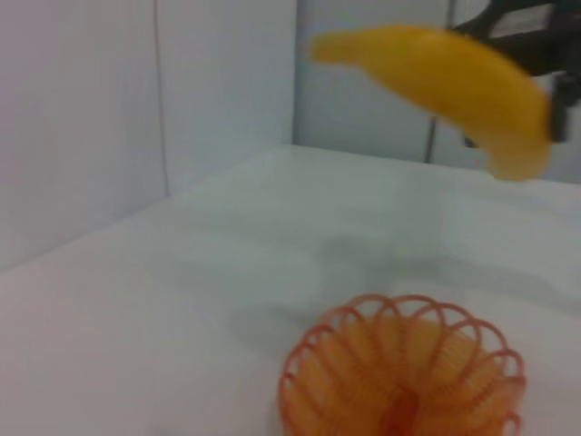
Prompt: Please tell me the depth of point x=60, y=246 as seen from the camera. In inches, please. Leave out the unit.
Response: 22.9

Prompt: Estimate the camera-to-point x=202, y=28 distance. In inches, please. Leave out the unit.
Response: 29.4

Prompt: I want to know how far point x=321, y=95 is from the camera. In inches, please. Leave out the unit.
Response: 41.0

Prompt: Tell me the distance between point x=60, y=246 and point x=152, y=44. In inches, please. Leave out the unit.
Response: 10.2

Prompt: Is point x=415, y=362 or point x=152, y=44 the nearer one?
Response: point x=415, y=362

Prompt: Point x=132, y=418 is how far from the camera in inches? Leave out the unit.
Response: 13.5

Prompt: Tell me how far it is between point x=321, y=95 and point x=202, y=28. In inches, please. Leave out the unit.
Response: 13.6

